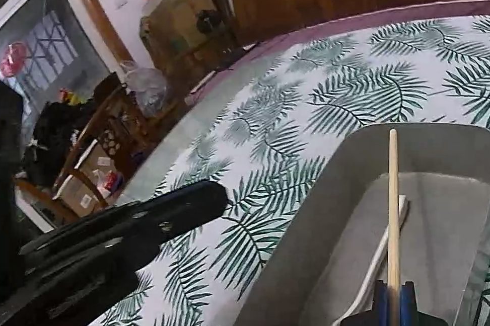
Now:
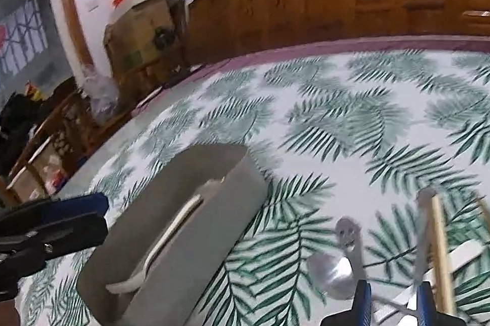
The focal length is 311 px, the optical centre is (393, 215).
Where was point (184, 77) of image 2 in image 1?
[237, 58]
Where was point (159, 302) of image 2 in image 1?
out of view
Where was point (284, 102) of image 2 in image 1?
[430, 70]
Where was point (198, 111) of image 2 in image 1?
[298, 85]
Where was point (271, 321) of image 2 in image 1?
out of view
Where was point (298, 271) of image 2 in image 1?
out of view
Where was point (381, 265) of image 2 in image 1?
out of view
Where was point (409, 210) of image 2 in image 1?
out of view
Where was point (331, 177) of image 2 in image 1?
out of view
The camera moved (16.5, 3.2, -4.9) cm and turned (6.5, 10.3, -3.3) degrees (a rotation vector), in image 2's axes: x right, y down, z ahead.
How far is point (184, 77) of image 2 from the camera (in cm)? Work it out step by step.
In image 1: (237, 58)
Lens distortion: too large to triangulate
Estimated depth ≈ 136.1 cm
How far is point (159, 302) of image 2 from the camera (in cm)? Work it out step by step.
In image 1: out of view, so can't triangulate
Estimated depth ≈ 17.0 cm
